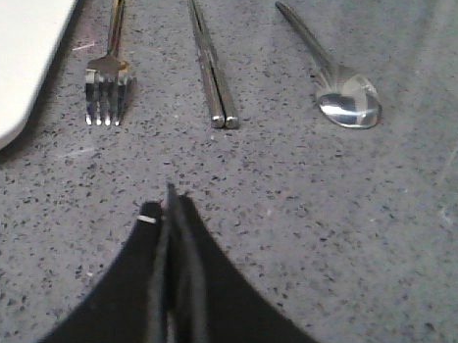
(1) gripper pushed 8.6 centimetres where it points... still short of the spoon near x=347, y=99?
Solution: yes
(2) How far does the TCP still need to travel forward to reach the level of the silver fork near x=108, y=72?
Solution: around 15.7 centimetres
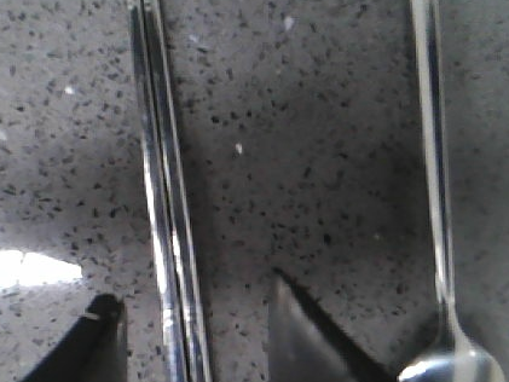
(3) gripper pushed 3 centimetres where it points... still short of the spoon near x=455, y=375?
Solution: yes
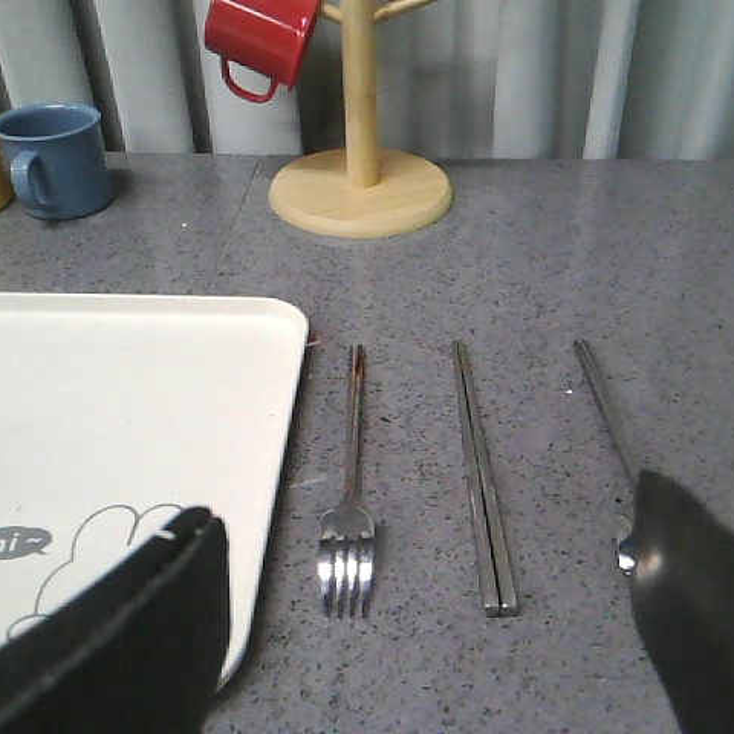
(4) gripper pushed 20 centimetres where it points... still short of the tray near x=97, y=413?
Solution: yes
